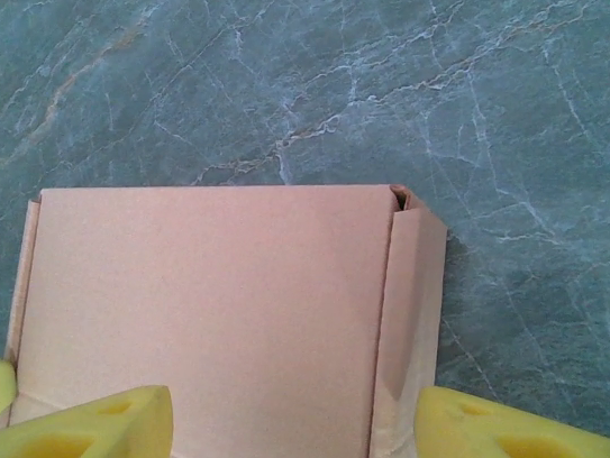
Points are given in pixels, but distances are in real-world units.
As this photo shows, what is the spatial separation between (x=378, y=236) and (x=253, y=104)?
10.0 cm

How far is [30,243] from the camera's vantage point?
0.17 meters

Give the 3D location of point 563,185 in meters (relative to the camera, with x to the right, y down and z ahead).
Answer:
(0.073, -0.012, 0.125)

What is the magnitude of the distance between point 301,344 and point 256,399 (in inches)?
0.78

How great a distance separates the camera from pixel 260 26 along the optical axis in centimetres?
18.4

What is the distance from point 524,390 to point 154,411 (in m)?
0.10

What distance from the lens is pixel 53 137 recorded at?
239mm

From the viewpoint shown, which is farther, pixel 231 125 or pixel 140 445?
pixel 231 125

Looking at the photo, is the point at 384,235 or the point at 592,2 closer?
the point at 384,235

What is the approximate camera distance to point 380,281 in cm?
10.1

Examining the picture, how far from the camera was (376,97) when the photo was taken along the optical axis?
0.508 ft

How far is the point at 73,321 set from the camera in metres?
0.15

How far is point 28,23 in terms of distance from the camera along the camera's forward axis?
0.27m

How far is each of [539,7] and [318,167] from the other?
0.08 metres

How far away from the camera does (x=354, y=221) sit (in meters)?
0.11

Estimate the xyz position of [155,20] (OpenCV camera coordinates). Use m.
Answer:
(-0.073, -0.102, 0.214)

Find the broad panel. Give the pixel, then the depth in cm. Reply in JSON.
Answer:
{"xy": [210, 312], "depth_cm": 12.2}

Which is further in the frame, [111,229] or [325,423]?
[111,229]
